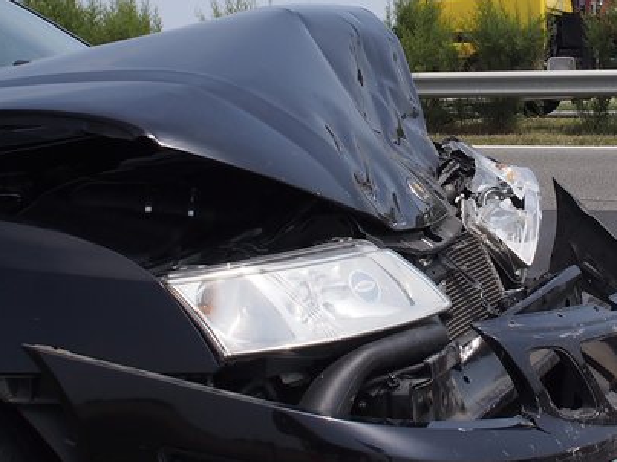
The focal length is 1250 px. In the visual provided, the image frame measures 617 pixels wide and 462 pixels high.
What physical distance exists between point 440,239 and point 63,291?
1045 mm

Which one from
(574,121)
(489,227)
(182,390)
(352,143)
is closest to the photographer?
(182,390)

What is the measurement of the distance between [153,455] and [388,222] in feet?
2.61

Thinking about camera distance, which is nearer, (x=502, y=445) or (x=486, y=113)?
(x=502, y=445)

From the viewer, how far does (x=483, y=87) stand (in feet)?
47.9

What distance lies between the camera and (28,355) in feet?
7.51

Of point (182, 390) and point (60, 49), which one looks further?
point (60, 49)

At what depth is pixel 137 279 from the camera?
7.58 ft

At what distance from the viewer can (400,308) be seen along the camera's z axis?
252cm

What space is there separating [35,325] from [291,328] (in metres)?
0.45

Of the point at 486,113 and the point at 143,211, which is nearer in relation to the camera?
the point at 143,211

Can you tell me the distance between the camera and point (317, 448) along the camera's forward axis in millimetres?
2205

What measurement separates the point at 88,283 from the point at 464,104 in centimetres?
1419

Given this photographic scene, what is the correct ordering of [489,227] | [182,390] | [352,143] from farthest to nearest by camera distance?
[489,227], [352,143], [182,390]

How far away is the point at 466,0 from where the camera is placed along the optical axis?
1974 centimetres

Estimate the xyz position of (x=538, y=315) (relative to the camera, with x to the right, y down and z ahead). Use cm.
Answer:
(51, 19, 274)

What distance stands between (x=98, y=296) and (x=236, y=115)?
500 mm

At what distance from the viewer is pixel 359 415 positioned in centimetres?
237

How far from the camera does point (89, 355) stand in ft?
7.46

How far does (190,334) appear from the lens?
228 cm

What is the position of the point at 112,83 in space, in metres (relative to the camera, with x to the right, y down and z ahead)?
(-0.39, -0.30, 2.60)

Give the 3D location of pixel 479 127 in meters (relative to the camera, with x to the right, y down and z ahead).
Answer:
(2.14, -1.29, 15.47)

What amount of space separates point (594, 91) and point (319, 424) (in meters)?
12.4
